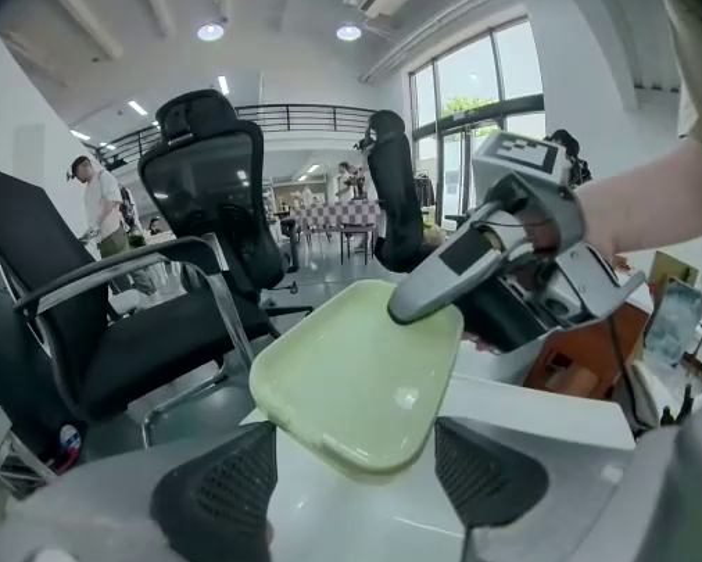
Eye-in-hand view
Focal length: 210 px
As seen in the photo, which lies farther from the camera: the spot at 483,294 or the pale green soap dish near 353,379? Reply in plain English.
Farther: the spot at 483,294
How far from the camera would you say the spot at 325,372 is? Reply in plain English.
Looks like 10.3 cm.
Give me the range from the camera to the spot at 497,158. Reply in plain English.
Its depth is about 12.2 cm.
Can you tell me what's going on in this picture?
A hand-held gripper device and the gripper jaws in the foreground are at a shallow tray in a bright, high-ceilinged room with chairs and several people in the background.
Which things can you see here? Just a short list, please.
Pale green tray, grippers, black chairs, people, checked tablecloth, balcony railing, large windows.
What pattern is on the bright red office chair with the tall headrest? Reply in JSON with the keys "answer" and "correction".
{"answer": null, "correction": "The office chair with the tall headrest is black, not bright red, and it has a plain mesh back."}
